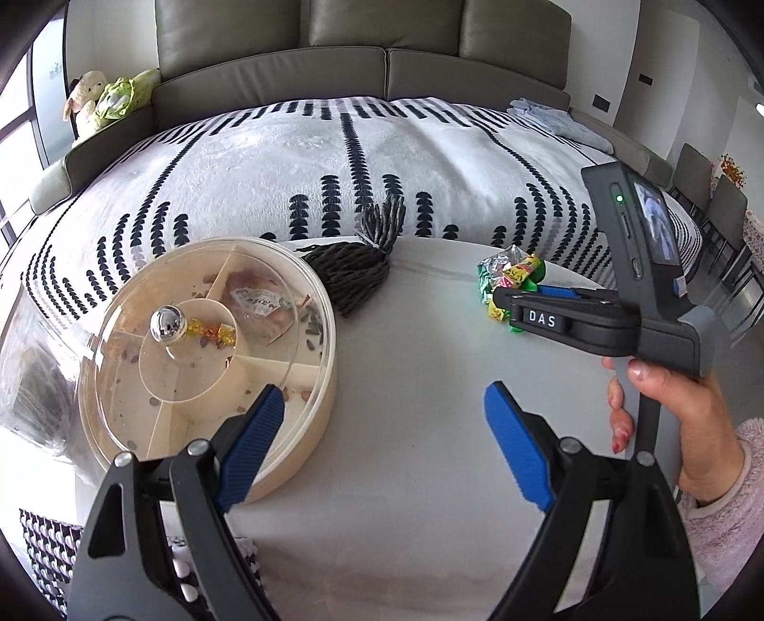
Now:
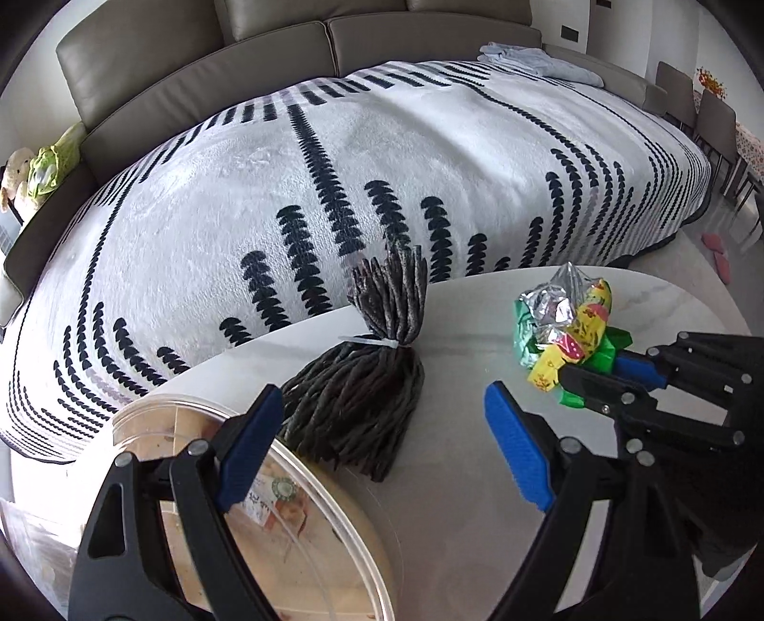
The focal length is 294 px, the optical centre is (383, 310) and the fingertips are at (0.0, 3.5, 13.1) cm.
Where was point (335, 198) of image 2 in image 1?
[362, 177]
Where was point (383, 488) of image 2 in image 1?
[346, 324]
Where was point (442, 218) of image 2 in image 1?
[428, 207]
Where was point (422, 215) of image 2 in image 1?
[415, 201]
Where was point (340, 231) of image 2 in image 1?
[360, 197]
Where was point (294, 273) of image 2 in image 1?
[323, 215]
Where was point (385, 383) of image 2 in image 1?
[365, 259]
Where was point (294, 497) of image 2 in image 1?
[289, 310]
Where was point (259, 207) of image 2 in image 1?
[310, 170]
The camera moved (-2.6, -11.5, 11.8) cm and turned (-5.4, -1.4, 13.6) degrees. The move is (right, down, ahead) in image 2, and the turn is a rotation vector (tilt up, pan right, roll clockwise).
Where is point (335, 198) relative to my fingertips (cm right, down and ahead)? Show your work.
Same point in image 1: (362, 177)
Lens distortion: too large to triangulate
Estimated depth ~ 28.2 cm
Right of the camera ~ -4.9 cm
Down from the camera ~ -11.5 cm
Offset = (right, down, depth) - fingertips = (-4.9, -11.5, 28.2) - (0.0, 3.5, 13.1) = (-4.9, -15.0, 15.1) cm
Between the fingers? no
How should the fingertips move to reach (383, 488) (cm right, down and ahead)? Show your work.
Same point in image 1: (346, 324)
Lens distortion: too large to triangulate
Estimated depth ~ 16.1 cm
Right of the camera ~ 0.0 cm
Down from the camera ~ 11.3 cm
Offset = (right, down, depth) - fingertips = (0.0, 11.3, 16.1) - (0.0, 3.5, 13.1) = (0.0, 7.8, 3.0) cm
Between the fingers? no
